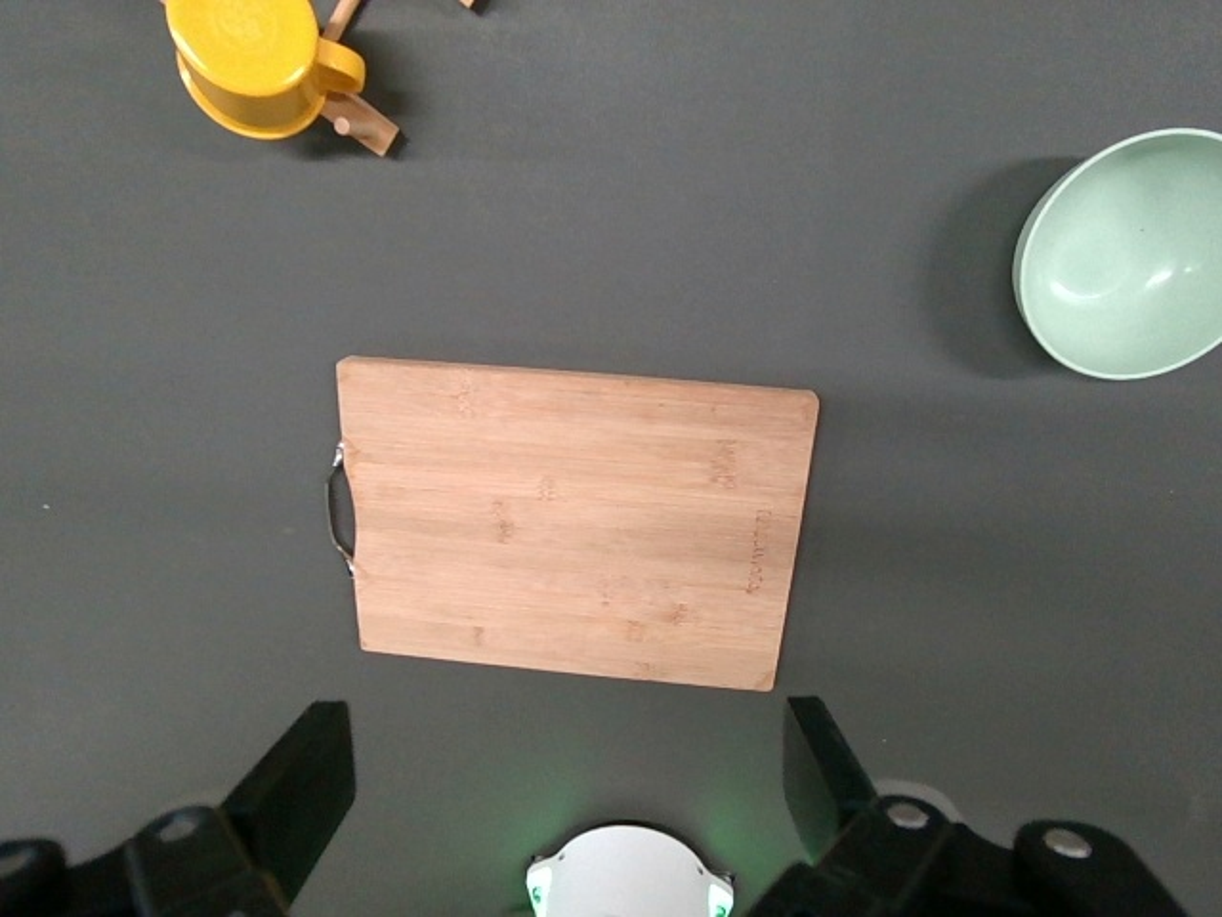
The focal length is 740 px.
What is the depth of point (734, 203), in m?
0.464
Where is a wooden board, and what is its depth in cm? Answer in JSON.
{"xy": [587, 524], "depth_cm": 53.7}
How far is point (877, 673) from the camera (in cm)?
57.1
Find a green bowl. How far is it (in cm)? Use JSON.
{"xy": [1117, 258], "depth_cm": 45.0}
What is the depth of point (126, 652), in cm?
62.5
